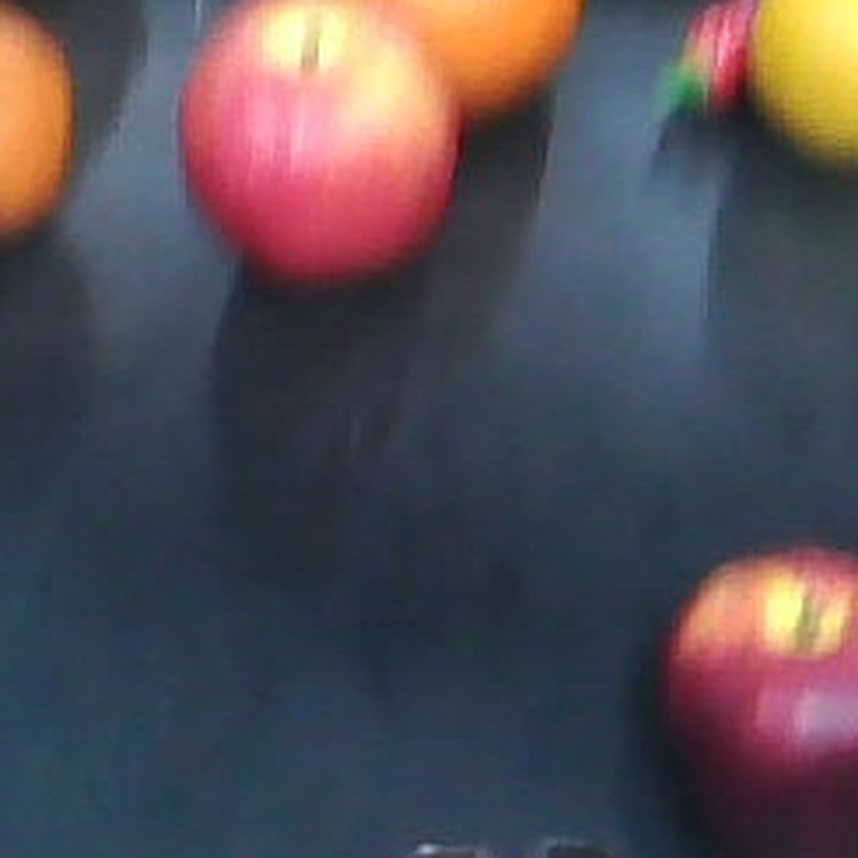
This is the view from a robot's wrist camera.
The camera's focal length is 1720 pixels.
Q: Is the strip of image to the left of the dark red apple at pixel x=800, y=653 wider than the strip to its right?
a: yes
b: no
A: a
Q: Tapping the bright red apple at pixel x=316, y=117 on its right side as the camera sees it: will that move the bright red apple at pixel x=316, y=117 away from the dark red apple at pixel x=800, y=653?
a: yes
b: no
A: a
